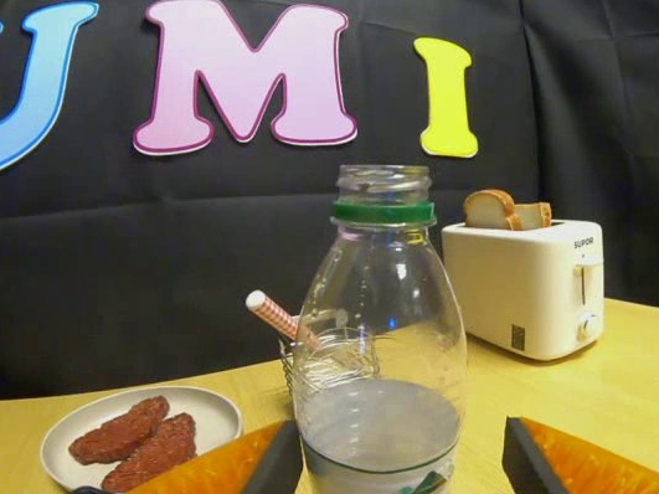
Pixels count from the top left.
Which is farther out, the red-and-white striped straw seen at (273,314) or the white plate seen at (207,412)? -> white plate
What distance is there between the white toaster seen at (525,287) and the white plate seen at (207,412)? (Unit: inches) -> 14.1
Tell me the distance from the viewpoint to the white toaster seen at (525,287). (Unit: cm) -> 37.9
